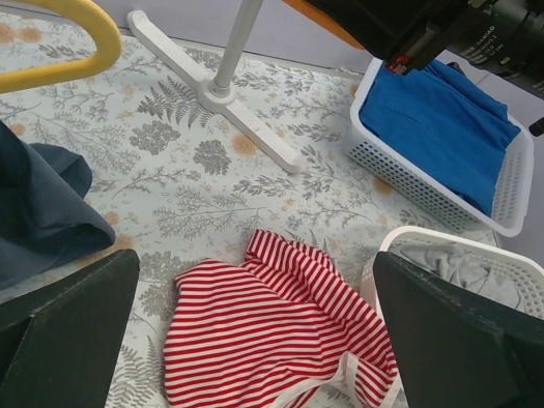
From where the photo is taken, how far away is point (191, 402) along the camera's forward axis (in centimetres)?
46.3

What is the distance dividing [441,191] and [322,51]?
344mm

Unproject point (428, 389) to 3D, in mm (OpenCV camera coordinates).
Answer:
(40, 48, 104)

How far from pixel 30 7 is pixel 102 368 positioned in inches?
26.74

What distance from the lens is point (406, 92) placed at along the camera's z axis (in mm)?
732

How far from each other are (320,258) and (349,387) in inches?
6.65

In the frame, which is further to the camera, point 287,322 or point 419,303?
point 287,322

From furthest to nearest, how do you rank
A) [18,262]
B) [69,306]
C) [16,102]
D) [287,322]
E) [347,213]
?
[347,213], [16,102], [287,322], [18,262], [69,306]

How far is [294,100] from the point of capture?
28.90 inches

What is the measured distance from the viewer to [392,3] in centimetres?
27.5

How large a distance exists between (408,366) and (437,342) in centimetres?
2.3

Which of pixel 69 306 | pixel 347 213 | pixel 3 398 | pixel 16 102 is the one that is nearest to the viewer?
pixel 3 398

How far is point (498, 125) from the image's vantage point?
76.3 cm

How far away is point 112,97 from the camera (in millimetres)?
599

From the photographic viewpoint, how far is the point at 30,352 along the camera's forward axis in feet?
0.26

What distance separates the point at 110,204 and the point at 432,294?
0.51m

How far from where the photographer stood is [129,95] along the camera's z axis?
2.003ft

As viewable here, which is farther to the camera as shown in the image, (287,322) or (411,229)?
(411,229)

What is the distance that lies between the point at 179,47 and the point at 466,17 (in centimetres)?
54.0

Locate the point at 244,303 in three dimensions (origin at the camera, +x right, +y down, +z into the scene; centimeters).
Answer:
(-3.5, 12.5, 50.4)

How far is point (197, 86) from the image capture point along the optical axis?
650mm

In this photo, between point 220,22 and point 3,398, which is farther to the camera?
point 220,22

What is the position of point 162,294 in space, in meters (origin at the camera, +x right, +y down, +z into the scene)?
(-0.142, 0.117, 0.517)
